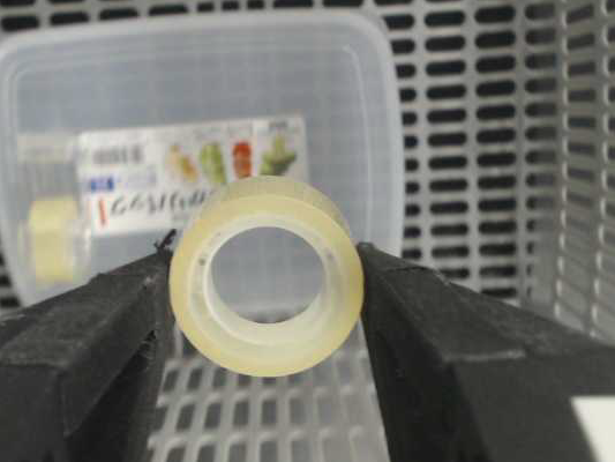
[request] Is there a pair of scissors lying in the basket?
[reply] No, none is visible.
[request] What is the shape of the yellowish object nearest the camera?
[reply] A round ring
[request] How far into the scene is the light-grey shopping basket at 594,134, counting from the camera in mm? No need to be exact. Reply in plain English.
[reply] About 400 millimetres from the camera.
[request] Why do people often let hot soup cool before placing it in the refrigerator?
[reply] Hot soup can warm the refrigerator and the other food stored inside it.
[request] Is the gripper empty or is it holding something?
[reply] The gripper is holding something between its two dark fingers.
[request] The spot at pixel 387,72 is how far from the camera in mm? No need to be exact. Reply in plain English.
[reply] About 363 millimetres.
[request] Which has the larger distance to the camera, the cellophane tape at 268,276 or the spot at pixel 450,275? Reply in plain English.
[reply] I think the spot at pixel 450,275.
